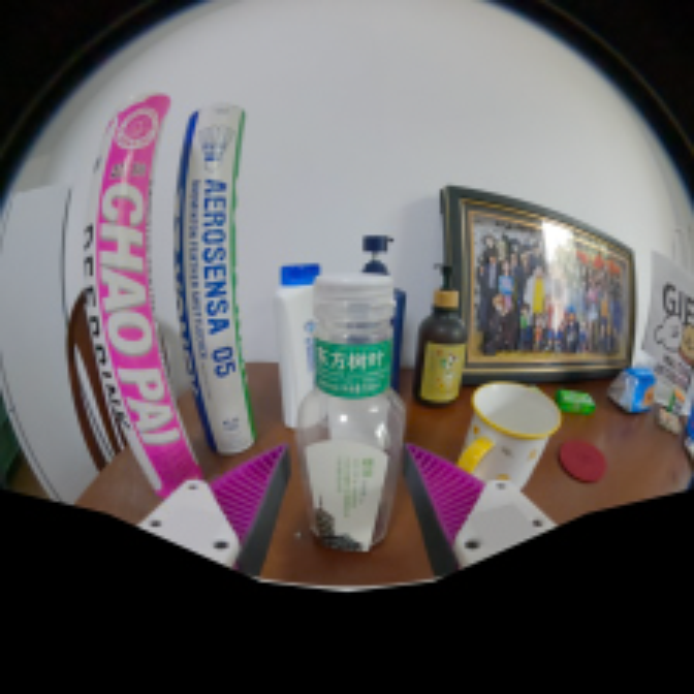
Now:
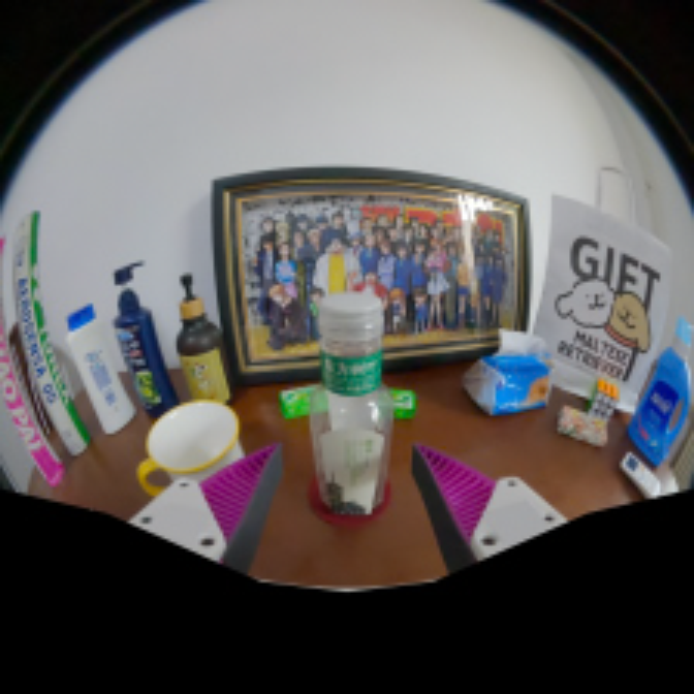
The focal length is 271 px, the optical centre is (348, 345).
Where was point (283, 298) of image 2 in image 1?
[503, 308]
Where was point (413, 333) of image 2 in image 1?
[577, 351]
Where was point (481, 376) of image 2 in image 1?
[624, 384]
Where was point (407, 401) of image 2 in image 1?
[588, 400]
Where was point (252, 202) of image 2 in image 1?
[476, 217]
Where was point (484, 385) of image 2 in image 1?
[626, 390]
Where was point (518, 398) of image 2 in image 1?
[641, 400]
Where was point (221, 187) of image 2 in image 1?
[456, 195]
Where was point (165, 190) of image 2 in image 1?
[375, 179]
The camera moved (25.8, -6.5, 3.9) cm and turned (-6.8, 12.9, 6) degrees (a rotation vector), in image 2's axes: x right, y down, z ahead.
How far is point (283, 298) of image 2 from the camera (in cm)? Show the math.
Same point in image 1: (503, 308)
Lens distortion: too large to triangulate
Depth ≈ 41.0 cm
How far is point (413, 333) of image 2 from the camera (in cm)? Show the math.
Same point in image 1: (577, 351)
Lens distortion: too large to triangulate
Depth ≈ 46.2 cm
